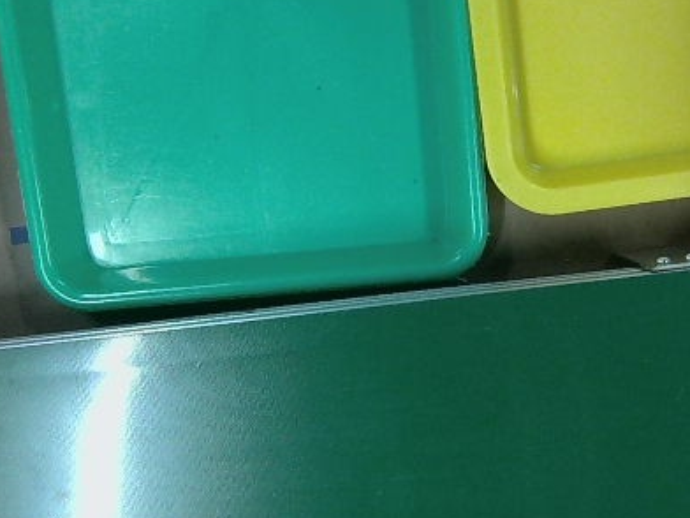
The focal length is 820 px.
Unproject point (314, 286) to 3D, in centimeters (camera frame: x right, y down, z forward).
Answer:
(-1.7, 1.5, 46.0)

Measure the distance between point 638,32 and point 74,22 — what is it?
12.35 inches

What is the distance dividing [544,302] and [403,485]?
12.2 centimetres

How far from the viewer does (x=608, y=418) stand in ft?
1.362

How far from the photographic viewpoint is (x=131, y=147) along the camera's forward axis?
48.1 centimetres

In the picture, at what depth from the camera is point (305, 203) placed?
0.479 meters

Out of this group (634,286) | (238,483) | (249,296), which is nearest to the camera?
(634,286)

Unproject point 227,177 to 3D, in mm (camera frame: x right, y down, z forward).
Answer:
(-67, -47, 480)

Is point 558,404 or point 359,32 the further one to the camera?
point 359,32

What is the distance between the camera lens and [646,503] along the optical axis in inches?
16.53

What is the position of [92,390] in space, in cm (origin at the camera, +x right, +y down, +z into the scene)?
(-13.0, 6.8, 43.3)

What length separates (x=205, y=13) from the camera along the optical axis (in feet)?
1.535

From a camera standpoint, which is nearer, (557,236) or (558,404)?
(558,404)

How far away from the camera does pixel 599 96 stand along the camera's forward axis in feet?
1.501

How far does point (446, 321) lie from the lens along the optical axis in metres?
0.413

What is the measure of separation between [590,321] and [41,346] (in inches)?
11.04

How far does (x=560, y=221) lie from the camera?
47.2 centimetres

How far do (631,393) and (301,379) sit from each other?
0.171 m

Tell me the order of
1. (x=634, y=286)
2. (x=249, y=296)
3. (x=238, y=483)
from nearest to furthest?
(x=634, y=286)
(x=238, y=483)
(x=249, y=296)

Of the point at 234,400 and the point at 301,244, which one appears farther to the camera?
the point at 301,244

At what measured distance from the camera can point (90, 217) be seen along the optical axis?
0.489 m

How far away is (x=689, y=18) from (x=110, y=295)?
0.359 meters

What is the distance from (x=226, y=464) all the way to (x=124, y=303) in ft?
0.357
